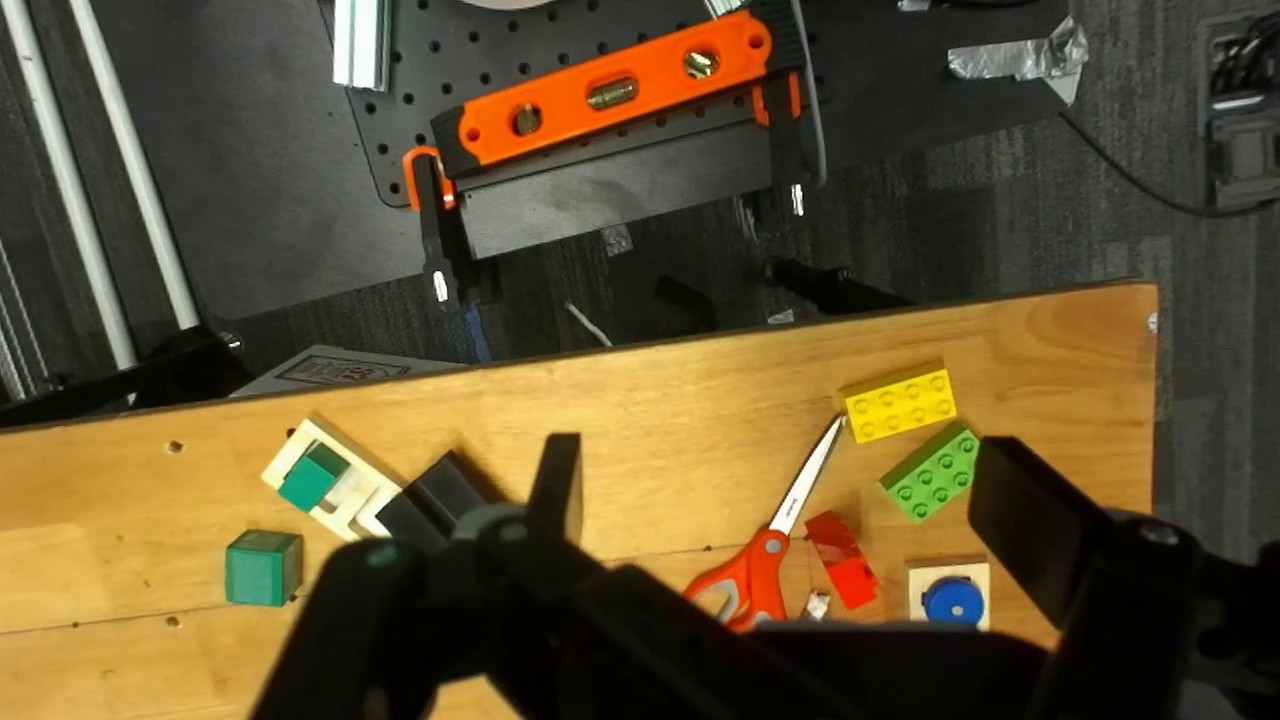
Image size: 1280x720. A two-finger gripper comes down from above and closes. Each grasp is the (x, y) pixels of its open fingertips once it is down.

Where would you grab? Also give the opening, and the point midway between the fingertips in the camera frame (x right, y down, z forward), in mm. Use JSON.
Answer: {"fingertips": [[811, 573], [874, 540]], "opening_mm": 45, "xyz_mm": [125, 122, 464]}

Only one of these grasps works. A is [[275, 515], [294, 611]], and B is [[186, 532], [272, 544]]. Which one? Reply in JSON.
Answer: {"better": "A", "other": "finger_hits_object"}

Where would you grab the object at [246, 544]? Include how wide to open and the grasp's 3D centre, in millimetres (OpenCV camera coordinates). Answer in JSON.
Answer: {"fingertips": [[235, 511], [299, 615]], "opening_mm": 85, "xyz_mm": [-257, 137, 501]}

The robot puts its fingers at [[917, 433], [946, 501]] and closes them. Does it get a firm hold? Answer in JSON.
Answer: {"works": true}

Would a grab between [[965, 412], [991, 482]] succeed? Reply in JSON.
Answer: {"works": false, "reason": "slips"}

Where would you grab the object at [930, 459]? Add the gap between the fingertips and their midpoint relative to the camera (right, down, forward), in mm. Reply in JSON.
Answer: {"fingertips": [[906, 439], [956, 496]], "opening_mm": 54, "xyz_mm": [187, 68, 479]}

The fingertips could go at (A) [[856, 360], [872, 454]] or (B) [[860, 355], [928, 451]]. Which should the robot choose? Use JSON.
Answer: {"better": "A", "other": "blocked"}

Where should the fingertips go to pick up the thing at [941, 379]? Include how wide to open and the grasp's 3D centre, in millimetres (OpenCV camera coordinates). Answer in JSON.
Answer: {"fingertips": [[884, 360], [903, 437]], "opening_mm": 54, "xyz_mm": [159, 22, 468]}

